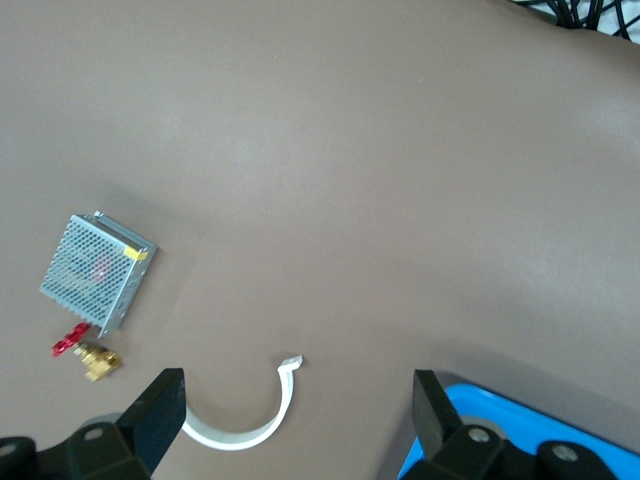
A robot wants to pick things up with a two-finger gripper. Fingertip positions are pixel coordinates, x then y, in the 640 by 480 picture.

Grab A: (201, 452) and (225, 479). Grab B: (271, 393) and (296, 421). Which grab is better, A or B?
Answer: B

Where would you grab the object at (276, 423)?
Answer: [[262, 415], [277, 435]]

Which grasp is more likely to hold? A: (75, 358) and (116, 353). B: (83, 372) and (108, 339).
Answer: B

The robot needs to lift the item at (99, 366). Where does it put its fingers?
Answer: [[86, 370], [110, 344]]

